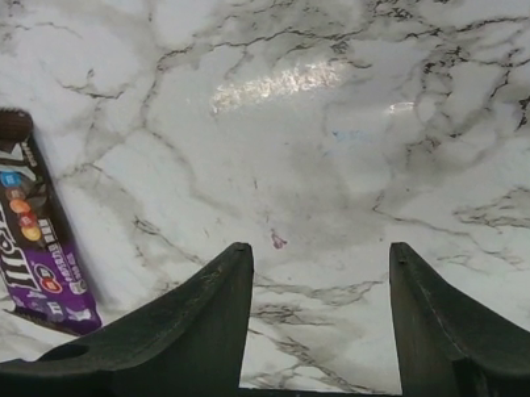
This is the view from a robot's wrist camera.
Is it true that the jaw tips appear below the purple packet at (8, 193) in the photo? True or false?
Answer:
True.
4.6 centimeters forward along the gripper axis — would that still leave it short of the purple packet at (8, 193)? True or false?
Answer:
True
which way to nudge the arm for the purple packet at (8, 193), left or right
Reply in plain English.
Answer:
Left for the purple packet at (8, 193).
